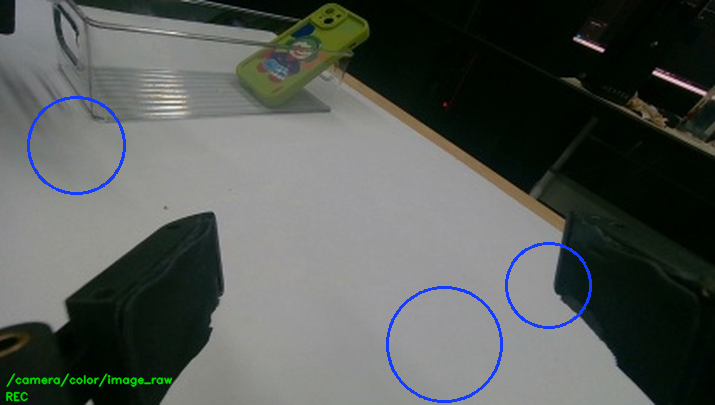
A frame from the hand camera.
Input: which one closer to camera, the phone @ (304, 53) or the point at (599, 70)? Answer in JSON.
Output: {"value": "phone @ (304, 53)"}
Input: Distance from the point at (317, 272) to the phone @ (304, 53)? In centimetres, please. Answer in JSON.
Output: {"value_cm": 23.5}
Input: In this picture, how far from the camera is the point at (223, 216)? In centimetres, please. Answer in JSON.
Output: {"value_cm": 24.4}
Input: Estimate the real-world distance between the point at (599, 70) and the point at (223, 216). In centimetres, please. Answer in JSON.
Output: {"value_cm": 124.8}
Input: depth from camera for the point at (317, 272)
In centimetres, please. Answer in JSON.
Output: {"value_cm": 23.5}
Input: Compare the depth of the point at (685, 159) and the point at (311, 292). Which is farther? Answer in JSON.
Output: {"value": "point at (685, 159)"}
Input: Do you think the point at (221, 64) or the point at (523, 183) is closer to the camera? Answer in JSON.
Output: {"value": "point at (221, 64)"}
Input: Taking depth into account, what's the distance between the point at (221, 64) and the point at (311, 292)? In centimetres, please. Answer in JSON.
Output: {"value_cm": 21.8}
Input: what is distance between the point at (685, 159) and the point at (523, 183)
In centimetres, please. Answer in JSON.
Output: {"value_cm": 79.7}
